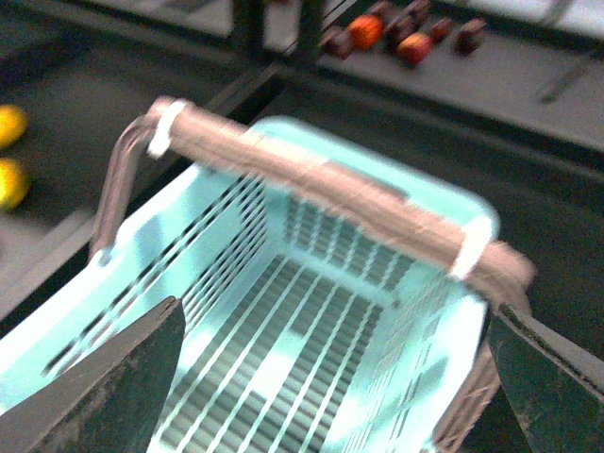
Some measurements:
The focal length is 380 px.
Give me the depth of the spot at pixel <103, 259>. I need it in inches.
10.8 in
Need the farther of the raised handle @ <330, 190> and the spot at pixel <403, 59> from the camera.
the spot at pixel <403, 59>
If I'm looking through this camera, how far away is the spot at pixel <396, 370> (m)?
0.365 m
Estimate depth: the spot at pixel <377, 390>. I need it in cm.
39.4 cm
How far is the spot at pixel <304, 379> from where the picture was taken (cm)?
43.6 cm
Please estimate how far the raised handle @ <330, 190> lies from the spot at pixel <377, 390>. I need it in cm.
26.1 cm
